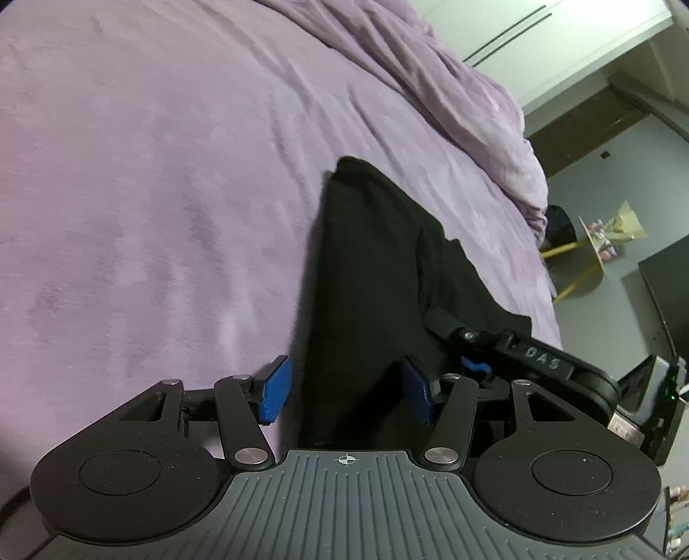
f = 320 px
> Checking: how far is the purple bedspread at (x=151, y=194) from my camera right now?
15.5 cm
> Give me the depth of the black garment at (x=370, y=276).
19.8 cm
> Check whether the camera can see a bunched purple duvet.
yes
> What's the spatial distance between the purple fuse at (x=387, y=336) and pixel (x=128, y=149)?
not found
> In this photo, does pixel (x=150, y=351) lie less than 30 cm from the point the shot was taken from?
yes
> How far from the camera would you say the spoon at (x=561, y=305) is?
not visible
